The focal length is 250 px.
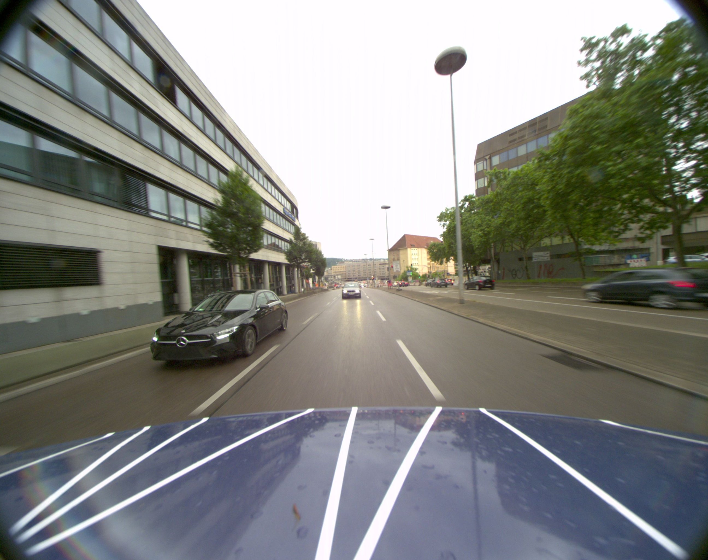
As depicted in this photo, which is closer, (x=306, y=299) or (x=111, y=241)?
(x=111, y=241)

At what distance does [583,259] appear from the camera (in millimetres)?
30469

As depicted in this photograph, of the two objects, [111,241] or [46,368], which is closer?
[46,368]

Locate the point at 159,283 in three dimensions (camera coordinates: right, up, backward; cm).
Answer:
(-1040, -7, -1318)

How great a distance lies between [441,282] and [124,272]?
1393 inches

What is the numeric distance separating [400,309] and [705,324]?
954 cm

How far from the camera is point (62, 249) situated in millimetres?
8977

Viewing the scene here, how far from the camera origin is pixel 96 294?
10.0m

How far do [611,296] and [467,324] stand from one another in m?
7.22

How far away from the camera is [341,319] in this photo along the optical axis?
35.5 feet

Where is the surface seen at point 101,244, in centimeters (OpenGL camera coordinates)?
(-1058, 159, -1035)

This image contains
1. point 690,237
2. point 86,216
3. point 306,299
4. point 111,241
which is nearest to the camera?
point 86,216

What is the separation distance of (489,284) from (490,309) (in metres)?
16.0

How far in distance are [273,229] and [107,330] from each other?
23.5 meters

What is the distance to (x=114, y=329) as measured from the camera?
1063 centimetres

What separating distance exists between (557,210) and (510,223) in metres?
8.77

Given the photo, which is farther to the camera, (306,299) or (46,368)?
(306,299)

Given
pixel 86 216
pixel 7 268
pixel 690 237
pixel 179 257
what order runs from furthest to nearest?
pixel 690 237 → pixel 179 257 → pixel 86 216 → pixel 7 268

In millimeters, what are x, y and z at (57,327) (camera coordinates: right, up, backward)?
(-10413, -1547, -8688)

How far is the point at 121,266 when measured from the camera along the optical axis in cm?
1114

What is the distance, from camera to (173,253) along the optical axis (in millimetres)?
16234

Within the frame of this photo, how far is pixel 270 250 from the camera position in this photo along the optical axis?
100 feet

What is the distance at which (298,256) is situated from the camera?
2724cm
